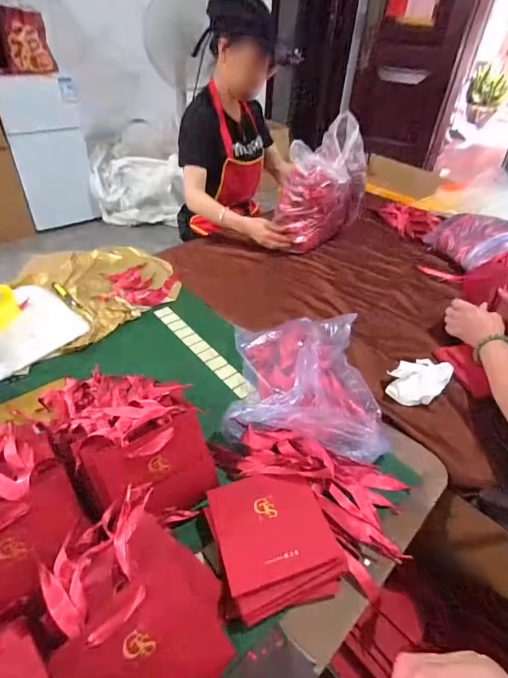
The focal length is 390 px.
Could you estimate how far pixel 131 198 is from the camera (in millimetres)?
2201

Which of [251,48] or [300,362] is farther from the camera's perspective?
[251,48]

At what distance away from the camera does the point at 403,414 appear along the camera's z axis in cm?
72.2

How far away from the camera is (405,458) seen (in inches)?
25.56

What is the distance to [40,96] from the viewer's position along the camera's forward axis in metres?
1.860

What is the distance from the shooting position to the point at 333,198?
1.064 metres

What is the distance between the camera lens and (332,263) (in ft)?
3.823

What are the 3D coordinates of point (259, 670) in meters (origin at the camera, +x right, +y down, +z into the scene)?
(0.006, 0.366, 0.431)

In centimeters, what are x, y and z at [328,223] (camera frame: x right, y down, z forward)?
(21.5, -33.3, 112.1)

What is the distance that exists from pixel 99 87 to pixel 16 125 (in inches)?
18.53

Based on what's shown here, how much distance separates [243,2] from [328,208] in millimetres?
611

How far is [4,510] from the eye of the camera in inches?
17.50

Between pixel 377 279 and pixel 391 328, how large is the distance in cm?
18.8

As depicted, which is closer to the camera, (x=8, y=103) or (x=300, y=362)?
(x=300, y=362)

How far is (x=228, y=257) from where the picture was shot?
1224 mm

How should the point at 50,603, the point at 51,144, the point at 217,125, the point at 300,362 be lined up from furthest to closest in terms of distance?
the point at 51,144 > the point at 217,125 > the point at 300,362 > the point at 50,603

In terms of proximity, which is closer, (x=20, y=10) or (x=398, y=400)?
(x=398, y=400)

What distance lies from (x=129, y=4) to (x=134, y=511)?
2312 mm

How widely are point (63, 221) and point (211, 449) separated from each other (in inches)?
77.93

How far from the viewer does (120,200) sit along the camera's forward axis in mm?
2199

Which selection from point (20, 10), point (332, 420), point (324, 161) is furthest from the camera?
point (20, 10)

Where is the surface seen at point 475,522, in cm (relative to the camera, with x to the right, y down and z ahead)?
(39.7, 32.9, 70.1)

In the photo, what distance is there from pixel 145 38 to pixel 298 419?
2201 millimetres
